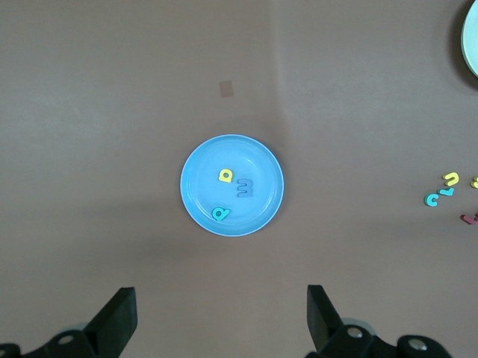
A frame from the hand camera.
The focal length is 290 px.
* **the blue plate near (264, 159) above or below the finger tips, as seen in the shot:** above
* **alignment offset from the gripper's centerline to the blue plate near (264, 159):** 54 millimeters right, 70 millimeters up
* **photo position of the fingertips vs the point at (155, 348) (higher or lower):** higher
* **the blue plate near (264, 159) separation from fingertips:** 416 millimeters
